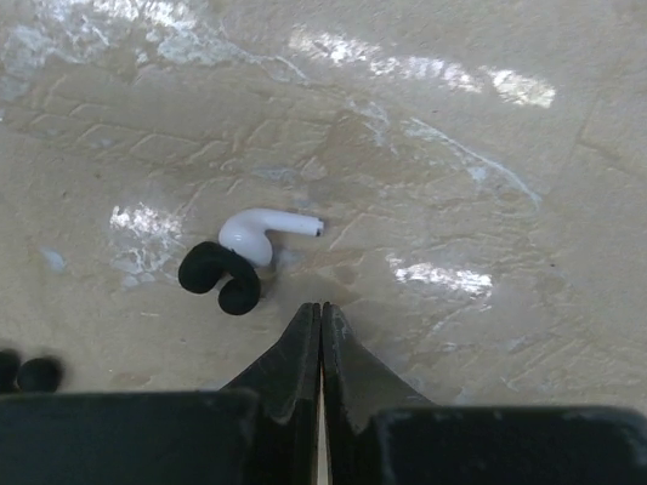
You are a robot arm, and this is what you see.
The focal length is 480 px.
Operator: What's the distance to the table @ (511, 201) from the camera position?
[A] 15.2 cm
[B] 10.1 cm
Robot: A
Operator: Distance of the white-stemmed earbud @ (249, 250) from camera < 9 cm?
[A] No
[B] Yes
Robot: A
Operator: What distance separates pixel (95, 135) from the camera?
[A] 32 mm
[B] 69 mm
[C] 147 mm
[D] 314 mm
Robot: C
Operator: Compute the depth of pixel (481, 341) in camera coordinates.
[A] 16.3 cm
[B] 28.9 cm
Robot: A
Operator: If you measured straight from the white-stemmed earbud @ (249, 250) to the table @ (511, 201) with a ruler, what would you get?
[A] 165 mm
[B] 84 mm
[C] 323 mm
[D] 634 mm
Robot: B
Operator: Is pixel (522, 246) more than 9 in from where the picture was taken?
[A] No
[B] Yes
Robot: A
